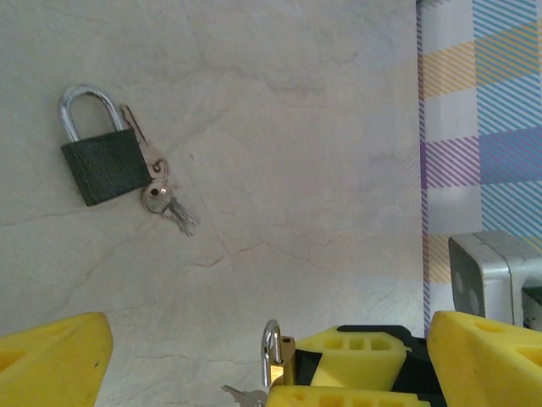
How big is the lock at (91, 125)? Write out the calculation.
Physical size ≈ 5.3 cm
Edges: (76, 85), (119, 195)
Apparent size = sqrt((119 - 76)^2 + (195 - 85)^2) = 118 px
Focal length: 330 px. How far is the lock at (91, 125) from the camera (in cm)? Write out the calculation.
Distance from the camera = focal length * physical size / apparent size = 330 * 5.3 / 118 = 14.8 cm
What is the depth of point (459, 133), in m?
0.603
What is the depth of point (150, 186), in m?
0.172
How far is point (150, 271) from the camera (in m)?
0.174
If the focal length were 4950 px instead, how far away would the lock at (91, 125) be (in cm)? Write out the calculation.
Distance from the camera = focal length * physical size / apparent size = 4950 * 5.3 / 118 = 222.3 cm
